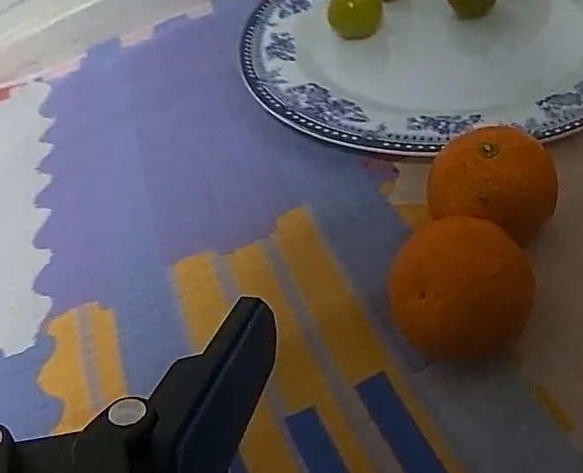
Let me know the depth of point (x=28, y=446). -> About 8.3 cm
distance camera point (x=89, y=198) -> About 24.2 cm
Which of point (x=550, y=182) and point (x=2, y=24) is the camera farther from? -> Point (x=2, y=24)
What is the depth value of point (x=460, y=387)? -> About 14.4 cm
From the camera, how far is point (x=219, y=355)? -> About 10.0 cm
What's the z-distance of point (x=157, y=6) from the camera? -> About 31.2 cm
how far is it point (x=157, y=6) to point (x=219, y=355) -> About 27.8 cm
